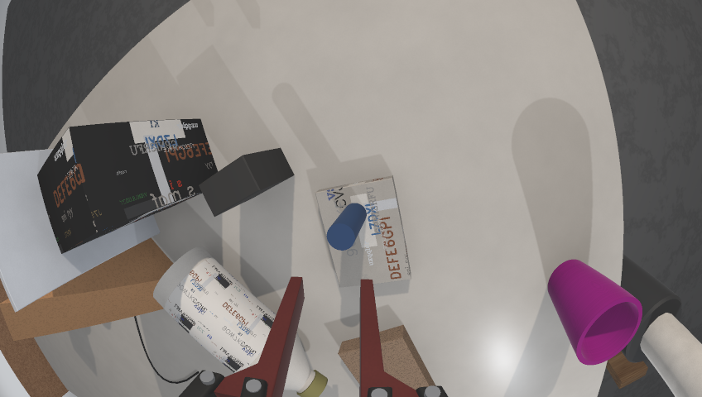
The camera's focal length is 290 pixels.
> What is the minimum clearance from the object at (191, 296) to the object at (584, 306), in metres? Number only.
0.20
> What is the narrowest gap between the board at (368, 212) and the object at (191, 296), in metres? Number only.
0.06
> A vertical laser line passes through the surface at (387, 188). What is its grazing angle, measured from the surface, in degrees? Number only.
90
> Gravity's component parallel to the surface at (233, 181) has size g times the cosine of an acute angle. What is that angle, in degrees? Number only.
90
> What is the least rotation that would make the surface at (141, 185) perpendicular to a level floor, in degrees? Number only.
0
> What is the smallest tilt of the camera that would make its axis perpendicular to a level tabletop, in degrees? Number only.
18
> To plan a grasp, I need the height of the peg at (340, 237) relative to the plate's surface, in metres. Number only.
0.05
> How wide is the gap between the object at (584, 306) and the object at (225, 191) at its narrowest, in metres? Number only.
0.22
